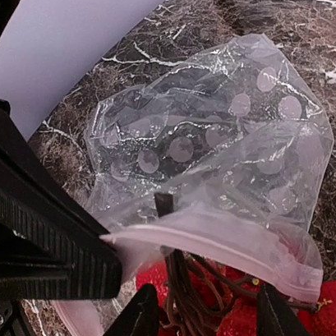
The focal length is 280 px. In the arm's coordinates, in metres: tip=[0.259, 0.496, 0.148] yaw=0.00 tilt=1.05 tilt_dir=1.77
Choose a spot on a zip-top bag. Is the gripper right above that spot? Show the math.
Zip-top bag: at (214, 121)
Where the gripper would land: (264, 303)
Gap right in the image ≈ -0.037 m
Gap up in the image ≈ 0.191 m
Image right, in the arm's axes = (cos(yaw), sin(yaw)) = (cos(0.00), sin(0.00)) = (1.000, 0.000)
Image up, in the arm's axes = (-sin(yaw), cos(yaw)) = (0.000, 1.000)
Move = gap right × image right + gap up × image up = -0.037 × (1.000, 0.000) + 0.191 × (0.000, 1.000) = (-0.037, 0.191) m
New position = tip + move = (0.259, 0.496) + (-0.037, 0.191) = (0.222, 0.687) m
Length of the move = √((-0.037)² + 0.191²) = 0.195 m
Lined up (within 0.02 m)? 0.195 ≥ 0.02, so no
